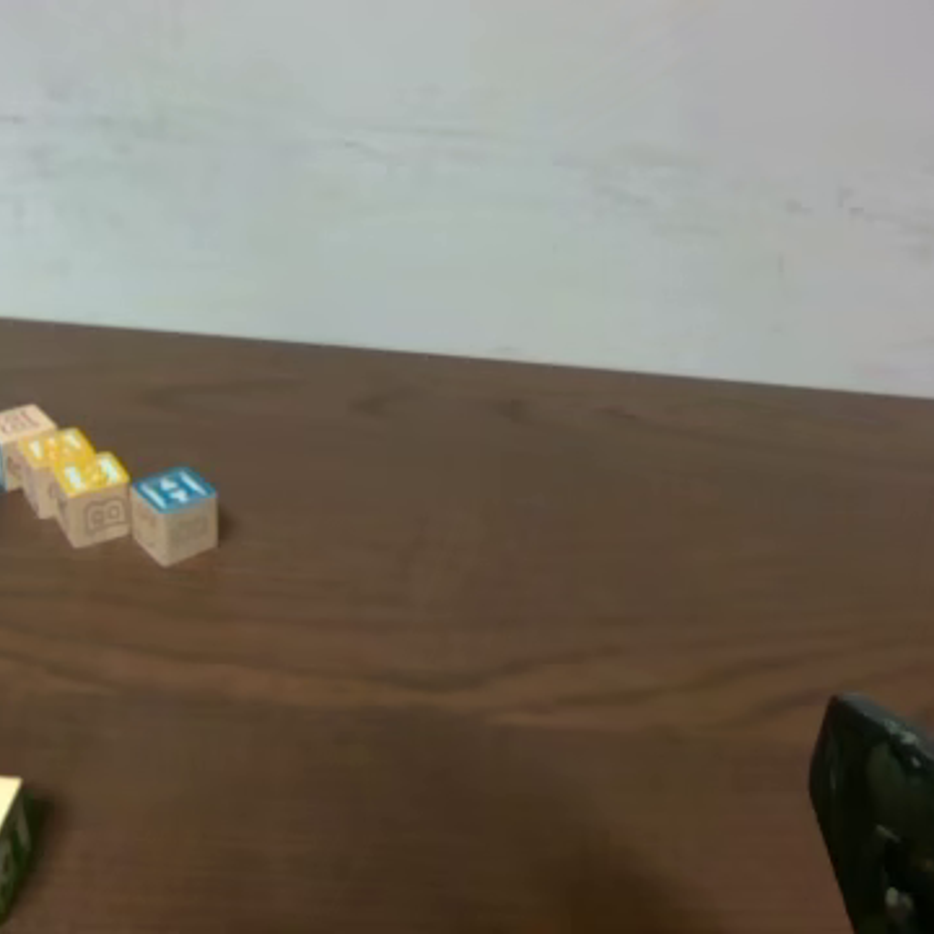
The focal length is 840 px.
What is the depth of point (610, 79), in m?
0.527
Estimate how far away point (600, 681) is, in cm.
34.7
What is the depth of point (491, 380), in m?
0.591
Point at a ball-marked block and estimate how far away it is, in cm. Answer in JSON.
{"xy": [19, 424], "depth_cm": 42.3}
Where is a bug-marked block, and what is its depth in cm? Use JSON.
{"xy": [175, 502], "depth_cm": 37.7}
